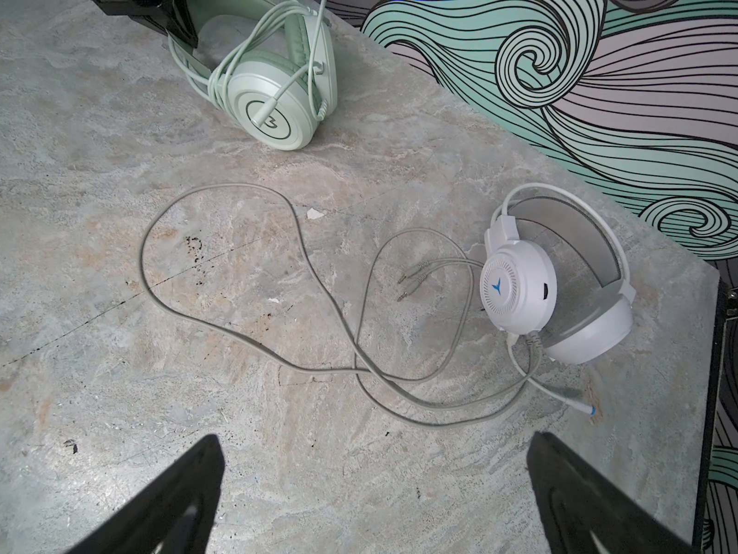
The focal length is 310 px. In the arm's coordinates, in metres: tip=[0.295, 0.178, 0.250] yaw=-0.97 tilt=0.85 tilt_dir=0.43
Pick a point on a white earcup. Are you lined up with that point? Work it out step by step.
White earcup: at (288, 128)
Where the gripper would land if it went straight down: (326, 416)
Offset right in the picture ≈ -0.063 m
Offset up in the picture ≈ 0.290 m
Picture right, in the arm's axes = (cos(yaw), sin(yaw)) = (cos(-0.97), sin(-0.97)) = (0.565, -0.825)
Picture up, in the arm's axes = (-sin(yaw), cos(yaw)) = (0.825, 0.565)
Move = offset right × picture right + offset up × picture up = -0.063 × (0.565, -0.825) + 0.290 × (0.825, 0.565) = (0.204, 0.216) m
New position = tip + move = (0.295, 0.178) + (0.204, 0.216) = (0.499, 0.394) m
Length of the move = √(0.204² + 0.216²) = 0.297 m
Lined up (within 0.02 m)? 0.297 ≥ 0.02, so no
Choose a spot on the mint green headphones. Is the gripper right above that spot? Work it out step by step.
Mint green headphones: at (276, 93)
Where the gripper would land if it went straight down: (326, 416)
Offset right in the picture ≈ -0.075 m
Offset up in the picture ≈ 0.296 m
Picture right, in the arm's axes = (cos(yaw), sin(yaw)) = (cos(-0.97), sin(-0.97)) = (0.565, -0.825)
Picture up, in the arm's axes = (-sin(yaw), cos(yaw)) = (0.825, 0.565)
Move = offset right × picture right + offset up × picture up = -0.075 × (0.565, -0.825) + 0.296 × (0.825, 0.565) = (0.202, 0.229) m
New position = tip + move = (0.295, 0.178) + (0.202, 0.229) = (0.497, 0.407) m
Length of the move = √(0.202² + 0.229²) = 0.305 m
Lined up (within 0.02 m)? 0.305 ≥ 0.02, so no
